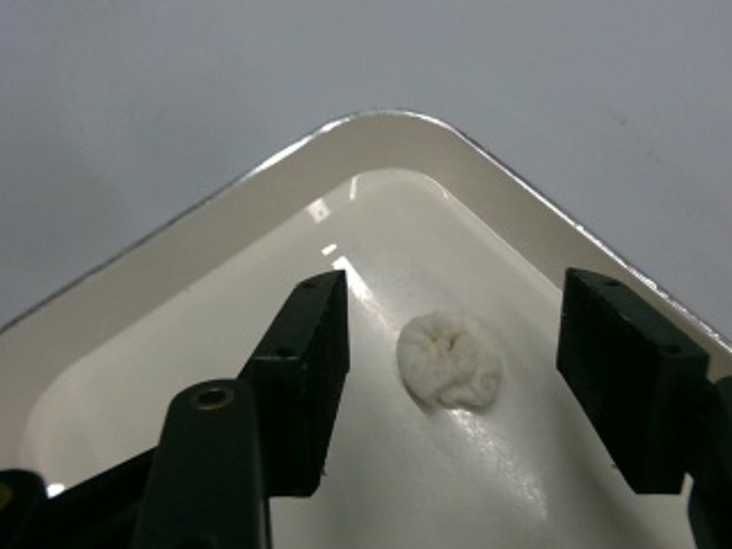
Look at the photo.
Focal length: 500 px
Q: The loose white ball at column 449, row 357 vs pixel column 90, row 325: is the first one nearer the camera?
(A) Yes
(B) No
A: (A)
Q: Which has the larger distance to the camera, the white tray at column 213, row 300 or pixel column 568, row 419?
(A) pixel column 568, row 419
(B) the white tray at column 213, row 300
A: (B)
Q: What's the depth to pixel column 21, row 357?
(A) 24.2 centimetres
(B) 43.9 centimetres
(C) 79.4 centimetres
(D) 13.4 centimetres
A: (D)
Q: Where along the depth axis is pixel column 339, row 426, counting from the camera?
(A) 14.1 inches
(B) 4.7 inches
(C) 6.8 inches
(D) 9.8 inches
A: (B)
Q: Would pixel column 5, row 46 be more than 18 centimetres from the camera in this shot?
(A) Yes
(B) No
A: (A)
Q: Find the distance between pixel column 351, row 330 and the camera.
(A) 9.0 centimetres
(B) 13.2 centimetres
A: (B)
